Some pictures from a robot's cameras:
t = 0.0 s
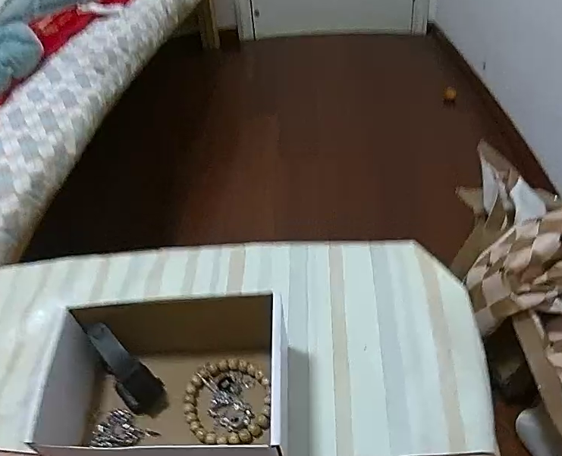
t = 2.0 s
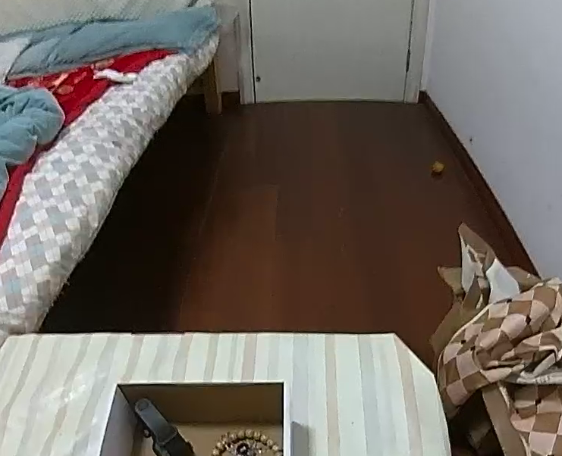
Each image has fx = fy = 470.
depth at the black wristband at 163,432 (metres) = 0.404
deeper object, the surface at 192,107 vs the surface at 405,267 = surface at 192,107
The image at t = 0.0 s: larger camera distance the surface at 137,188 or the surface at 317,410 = surface at 137,188
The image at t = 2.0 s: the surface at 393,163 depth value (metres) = 1.818
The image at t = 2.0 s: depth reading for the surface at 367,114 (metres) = 2.258
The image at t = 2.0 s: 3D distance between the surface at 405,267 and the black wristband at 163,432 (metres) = 1.030
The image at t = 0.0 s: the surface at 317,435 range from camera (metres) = 0.316
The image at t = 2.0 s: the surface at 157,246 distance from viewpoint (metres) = 1.445
